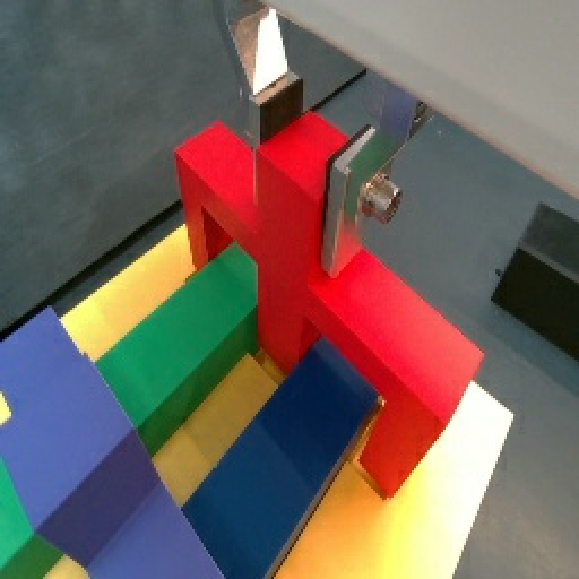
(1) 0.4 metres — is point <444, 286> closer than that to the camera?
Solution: Yes.
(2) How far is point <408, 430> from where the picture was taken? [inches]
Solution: 5 inches.
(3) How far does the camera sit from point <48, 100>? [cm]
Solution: 29 centimetres.
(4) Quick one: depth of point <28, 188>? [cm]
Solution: 28 centimetres.
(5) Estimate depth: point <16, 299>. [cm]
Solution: 28 centimetres.
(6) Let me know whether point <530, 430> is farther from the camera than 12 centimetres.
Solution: Yes.
